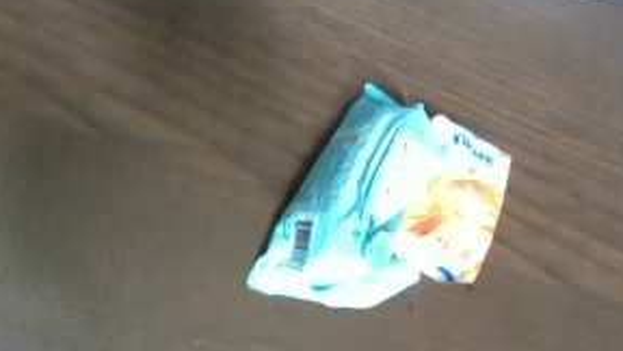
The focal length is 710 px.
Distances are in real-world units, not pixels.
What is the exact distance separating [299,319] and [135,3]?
0.598 ft

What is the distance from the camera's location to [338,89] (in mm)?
396

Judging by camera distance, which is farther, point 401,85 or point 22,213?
point 401,85

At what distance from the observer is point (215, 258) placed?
346 millimetres

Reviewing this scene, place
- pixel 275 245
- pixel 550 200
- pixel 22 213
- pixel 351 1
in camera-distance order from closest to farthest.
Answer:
pixel 22 213 < pixel 275 245 < pixel 351 1 < pixel 550 200

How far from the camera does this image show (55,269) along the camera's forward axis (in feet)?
1.022

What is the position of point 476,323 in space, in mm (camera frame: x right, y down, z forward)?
(86, 80, 401)

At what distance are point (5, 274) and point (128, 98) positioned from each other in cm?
10.5

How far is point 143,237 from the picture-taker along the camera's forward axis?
333 millimetres

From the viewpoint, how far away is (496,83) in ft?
1.446

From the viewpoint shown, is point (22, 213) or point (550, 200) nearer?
point (22, 213)

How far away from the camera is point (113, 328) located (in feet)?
1.042

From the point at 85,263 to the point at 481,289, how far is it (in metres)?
0.216

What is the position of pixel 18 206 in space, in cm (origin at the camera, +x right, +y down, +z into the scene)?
(-13.7, 1.5, 31.0)

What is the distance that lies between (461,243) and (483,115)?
0.310ft

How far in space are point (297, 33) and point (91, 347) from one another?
199 mm

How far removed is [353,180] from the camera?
13.60 inches

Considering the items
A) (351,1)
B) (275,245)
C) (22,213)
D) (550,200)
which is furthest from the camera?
(550,200)

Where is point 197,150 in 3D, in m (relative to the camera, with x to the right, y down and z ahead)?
(-0.059, -0.013, 0.354)

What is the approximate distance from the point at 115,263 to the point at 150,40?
0.116m

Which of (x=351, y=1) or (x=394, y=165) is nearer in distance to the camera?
(x=394, y=165)

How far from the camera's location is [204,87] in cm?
36.2

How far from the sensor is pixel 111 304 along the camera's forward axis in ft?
1.048
